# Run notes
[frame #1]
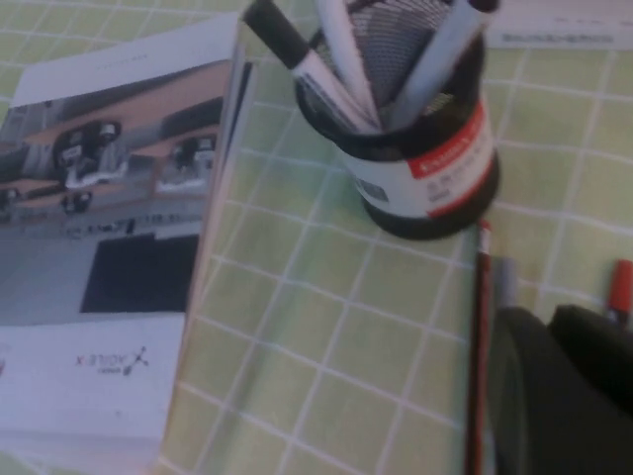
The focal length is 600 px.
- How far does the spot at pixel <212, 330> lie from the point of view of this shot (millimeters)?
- ~367 mm
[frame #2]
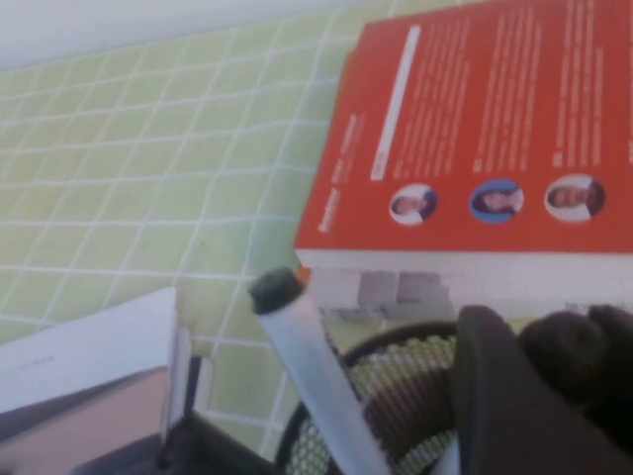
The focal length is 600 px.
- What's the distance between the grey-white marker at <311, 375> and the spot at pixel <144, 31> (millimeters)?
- ~547 mm
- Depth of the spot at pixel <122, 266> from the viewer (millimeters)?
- ~406 mm
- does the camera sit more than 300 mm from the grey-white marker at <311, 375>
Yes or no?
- No
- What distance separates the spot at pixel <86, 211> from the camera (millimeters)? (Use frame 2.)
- ~463 mm
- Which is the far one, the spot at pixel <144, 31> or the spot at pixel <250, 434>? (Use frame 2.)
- The spot at pixel <144, 31>
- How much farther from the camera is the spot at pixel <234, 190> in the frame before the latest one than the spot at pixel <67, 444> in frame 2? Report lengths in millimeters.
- 116 mm
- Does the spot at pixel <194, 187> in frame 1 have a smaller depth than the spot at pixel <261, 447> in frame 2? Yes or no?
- No
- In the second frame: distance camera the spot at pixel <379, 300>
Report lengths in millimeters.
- ~288 mm
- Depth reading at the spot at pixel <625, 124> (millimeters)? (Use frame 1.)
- ~333 mm
